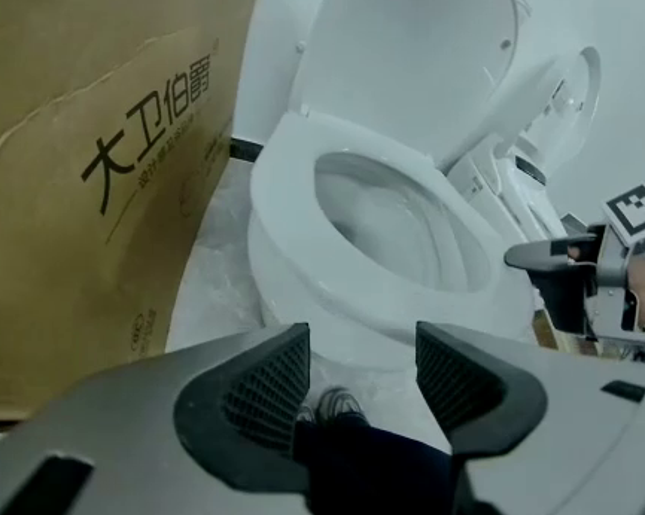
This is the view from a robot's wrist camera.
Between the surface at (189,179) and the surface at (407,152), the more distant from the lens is the surface at (189,179).
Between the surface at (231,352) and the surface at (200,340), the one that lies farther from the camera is the surface at (200,340).
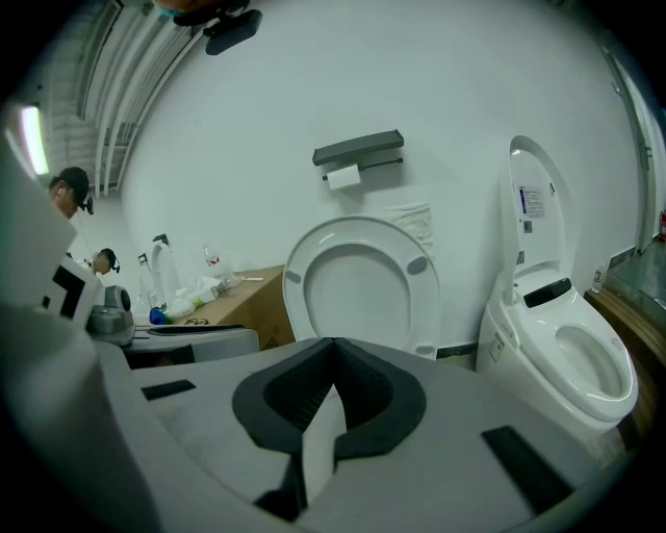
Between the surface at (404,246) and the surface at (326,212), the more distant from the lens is the surface at (326,212).
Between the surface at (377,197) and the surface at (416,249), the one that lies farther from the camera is the surface at (377,197).
